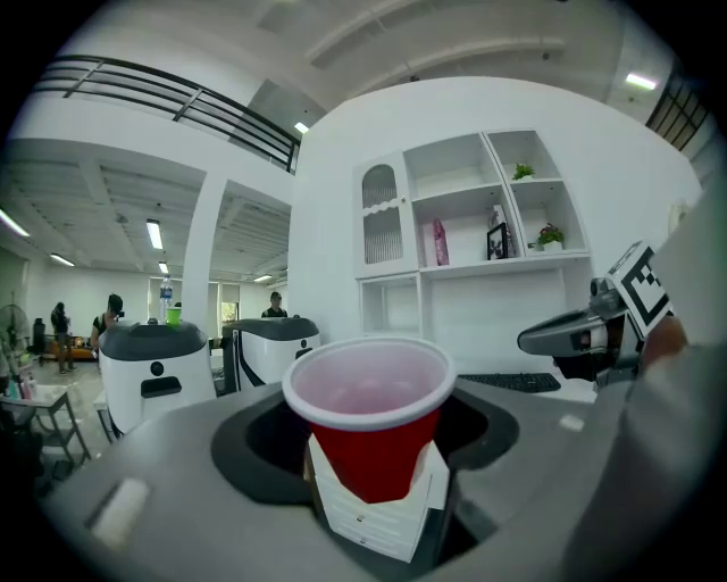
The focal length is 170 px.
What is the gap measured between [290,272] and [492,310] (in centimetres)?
169.8

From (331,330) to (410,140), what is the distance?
5.126 feet

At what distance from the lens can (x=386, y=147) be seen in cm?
109.5

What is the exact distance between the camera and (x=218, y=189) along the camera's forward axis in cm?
110.2

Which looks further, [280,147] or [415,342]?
[280,147]

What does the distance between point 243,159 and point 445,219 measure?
197.8 cm

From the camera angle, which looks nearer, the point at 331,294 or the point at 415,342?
the point at 415,342

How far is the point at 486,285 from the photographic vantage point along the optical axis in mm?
741

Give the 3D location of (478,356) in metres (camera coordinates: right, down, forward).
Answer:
(0.568, 0.322, 0.742)

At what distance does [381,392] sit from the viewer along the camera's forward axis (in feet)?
0.366

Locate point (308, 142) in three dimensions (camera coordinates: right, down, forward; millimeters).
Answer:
(-746, -1952, 1747)

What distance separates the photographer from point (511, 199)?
486 millimetres

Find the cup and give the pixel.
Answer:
(373,413)

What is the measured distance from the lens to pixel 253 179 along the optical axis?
1.385m

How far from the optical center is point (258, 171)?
1416 millimetres

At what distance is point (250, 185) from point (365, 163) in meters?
1.326

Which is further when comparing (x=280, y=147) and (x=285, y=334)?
(x=280, y=147)

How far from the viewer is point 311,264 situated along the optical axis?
1.463m
